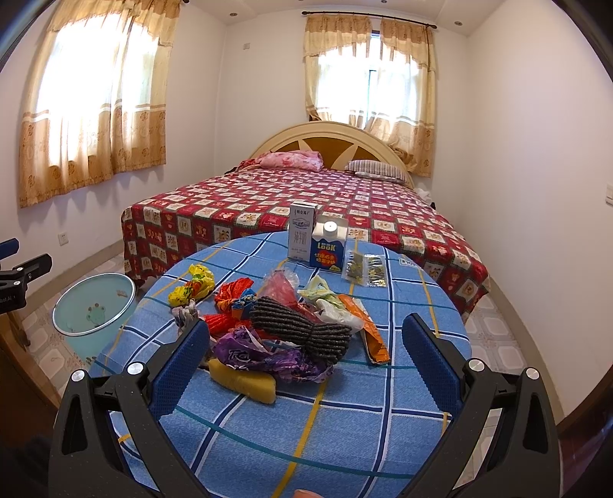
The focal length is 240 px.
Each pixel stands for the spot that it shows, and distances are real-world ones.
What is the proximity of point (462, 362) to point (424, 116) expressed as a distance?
9.317 ft

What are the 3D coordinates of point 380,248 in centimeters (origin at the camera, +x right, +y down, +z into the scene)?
(20.1, -0.7, 59.7)

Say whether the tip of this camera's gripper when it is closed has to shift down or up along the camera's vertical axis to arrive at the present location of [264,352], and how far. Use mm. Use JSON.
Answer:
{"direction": "down", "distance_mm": 75}

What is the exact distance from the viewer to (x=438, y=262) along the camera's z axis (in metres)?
0.683

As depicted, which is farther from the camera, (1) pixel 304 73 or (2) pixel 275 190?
(1) pixel 304 73

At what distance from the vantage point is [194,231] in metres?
0.901

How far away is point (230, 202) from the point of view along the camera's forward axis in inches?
39.29

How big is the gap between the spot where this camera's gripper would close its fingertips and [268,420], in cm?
15.8

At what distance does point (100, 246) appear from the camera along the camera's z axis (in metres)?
1.462

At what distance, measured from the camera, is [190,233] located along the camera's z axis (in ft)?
2.990

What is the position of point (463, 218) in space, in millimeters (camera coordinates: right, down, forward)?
(1804, -363, 2197)

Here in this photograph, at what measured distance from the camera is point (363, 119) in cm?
231.3

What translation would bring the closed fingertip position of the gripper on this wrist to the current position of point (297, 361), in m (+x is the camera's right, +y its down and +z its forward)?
(-0.007, 0.084, 0.109)

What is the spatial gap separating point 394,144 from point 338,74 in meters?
1.047

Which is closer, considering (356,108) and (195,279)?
(195,279)

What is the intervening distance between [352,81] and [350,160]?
971 millimetres

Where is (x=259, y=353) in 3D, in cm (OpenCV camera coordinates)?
(-4.8, 11.1, 23.9)

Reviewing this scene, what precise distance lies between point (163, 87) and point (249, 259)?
226.1 cm

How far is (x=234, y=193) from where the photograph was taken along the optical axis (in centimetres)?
120.5

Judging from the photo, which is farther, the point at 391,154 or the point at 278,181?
the point at 391,154

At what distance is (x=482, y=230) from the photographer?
178.1cm

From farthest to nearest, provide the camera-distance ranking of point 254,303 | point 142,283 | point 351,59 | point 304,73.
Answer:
1. point 304,73
2. point 351,59
3. point 142,283
4. point 254,303

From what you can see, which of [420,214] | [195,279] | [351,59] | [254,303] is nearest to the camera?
[254,303]

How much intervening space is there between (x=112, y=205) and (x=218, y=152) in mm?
1690

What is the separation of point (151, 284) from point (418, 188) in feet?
8.925

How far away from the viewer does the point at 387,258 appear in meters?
0.553

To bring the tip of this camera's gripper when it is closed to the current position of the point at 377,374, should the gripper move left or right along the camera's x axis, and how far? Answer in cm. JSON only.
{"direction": "right", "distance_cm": 9.5}
